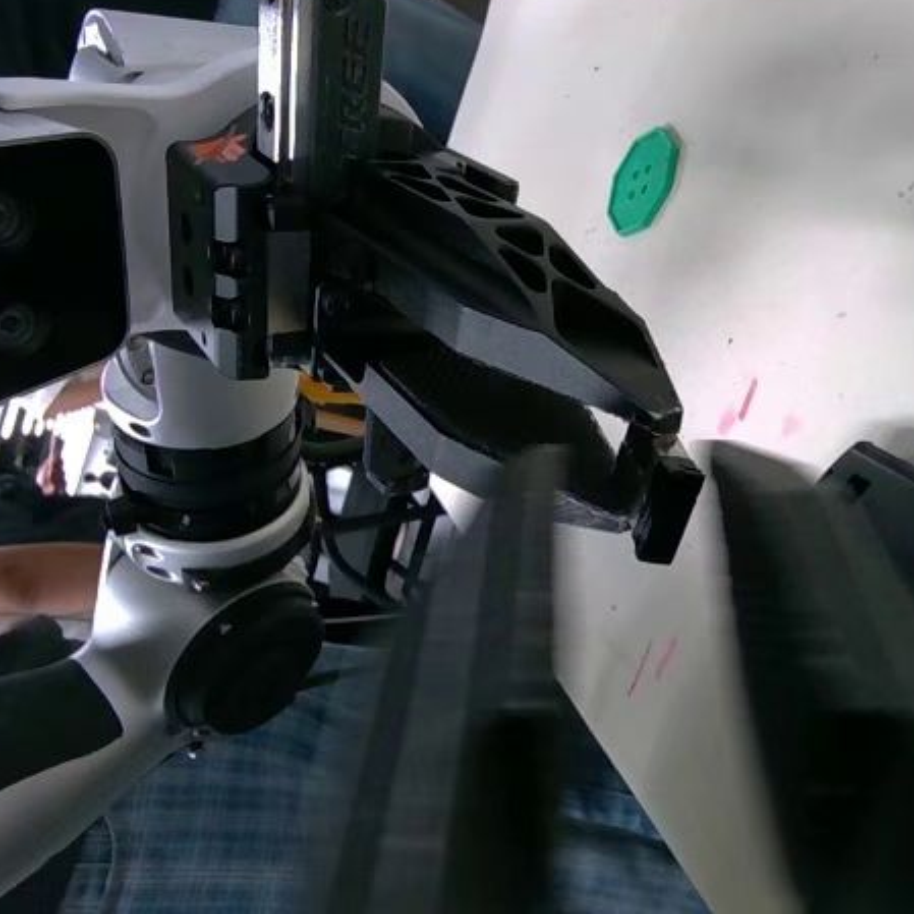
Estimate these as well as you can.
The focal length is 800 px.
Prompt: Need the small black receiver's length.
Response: around 1.6 cm

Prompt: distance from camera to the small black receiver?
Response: The depth is 10.7 cm.

